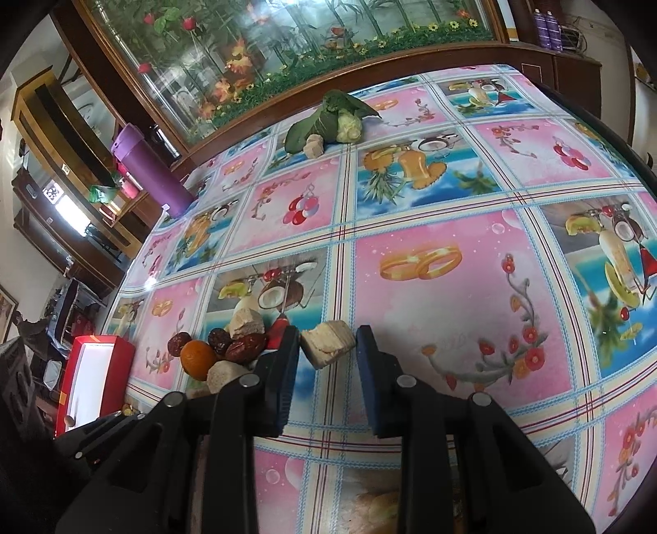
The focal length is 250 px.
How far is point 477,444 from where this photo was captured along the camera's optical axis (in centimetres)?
4.8

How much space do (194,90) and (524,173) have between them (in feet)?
4.830

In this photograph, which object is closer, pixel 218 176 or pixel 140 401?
pixel 140 401

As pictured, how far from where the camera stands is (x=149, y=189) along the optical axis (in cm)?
38.7

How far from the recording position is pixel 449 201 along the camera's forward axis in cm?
17.1

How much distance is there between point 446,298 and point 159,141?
5.703 feet

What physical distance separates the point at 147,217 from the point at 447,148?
181.9 cm

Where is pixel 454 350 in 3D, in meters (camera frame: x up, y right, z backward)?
(-0.041, 0.067, -0.114)

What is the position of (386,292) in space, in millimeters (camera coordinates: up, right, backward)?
(-13, 37, -152)

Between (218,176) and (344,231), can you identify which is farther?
(218,176)

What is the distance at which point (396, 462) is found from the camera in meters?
0.092

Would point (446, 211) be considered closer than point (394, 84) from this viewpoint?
Yes

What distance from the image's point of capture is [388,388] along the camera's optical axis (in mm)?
76

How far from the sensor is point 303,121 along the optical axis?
0.321 metres

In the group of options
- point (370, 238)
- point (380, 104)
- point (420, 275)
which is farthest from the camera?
point (380, 104)

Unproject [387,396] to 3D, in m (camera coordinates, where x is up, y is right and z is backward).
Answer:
(-0.040, 0.020, -0.073)

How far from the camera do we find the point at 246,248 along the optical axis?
0.808ft

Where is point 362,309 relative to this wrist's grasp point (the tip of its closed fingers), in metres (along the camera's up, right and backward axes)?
(0.013, 0.022, -0.023)

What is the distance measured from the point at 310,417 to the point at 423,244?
0.424ft

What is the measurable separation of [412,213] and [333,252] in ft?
0.222

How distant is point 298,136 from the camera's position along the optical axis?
0.323m

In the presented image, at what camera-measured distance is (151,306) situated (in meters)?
0.280

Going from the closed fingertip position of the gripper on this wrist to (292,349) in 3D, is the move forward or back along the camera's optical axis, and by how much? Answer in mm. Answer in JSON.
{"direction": "back", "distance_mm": 29}

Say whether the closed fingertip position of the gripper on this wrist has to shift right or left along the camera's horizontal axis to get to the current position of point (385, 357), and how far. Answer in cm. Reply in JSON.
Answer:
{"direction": "right", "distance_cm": 2.2}

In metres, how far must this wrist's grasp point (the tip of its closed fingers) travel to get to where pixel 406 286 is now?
0.058

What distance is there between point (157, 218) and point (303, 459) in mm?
1771

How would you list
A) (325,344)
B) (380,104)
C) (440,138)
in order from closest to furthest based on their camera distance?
1. (325,344)
2. (440,138)
3. (380,104)
